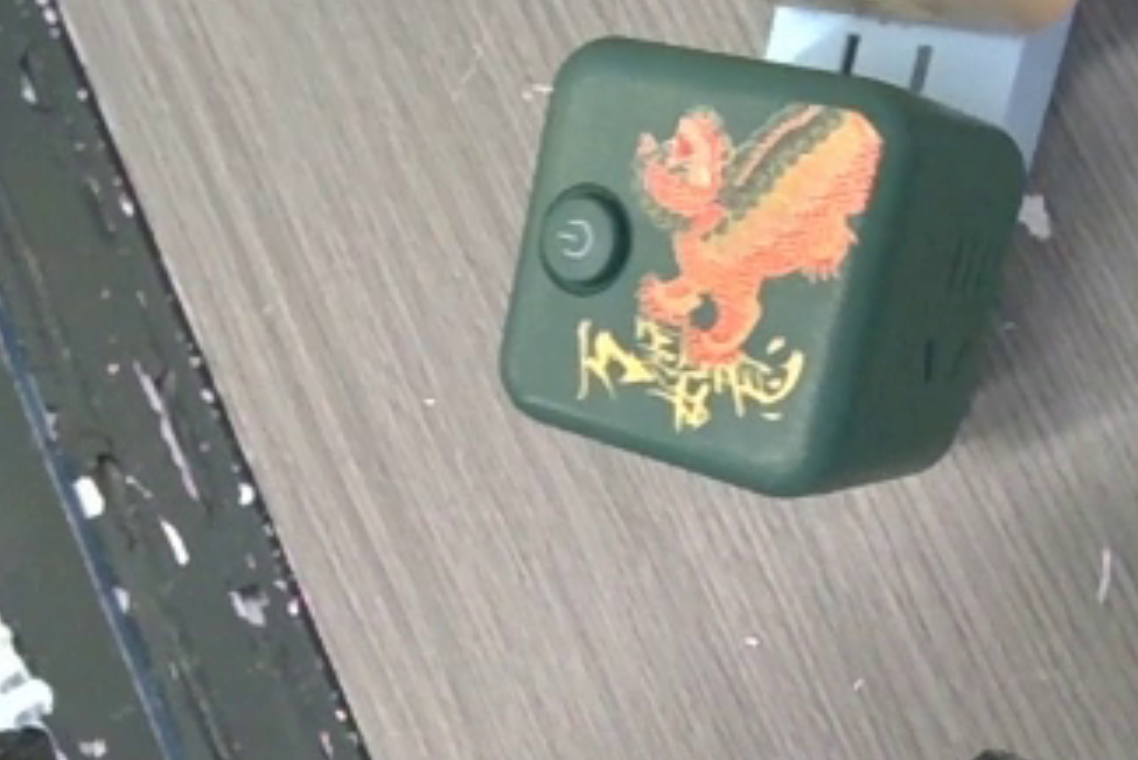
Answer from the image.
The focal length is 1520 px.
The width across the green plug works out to 0.072 m.
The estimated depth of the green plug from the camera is 0.203 m.
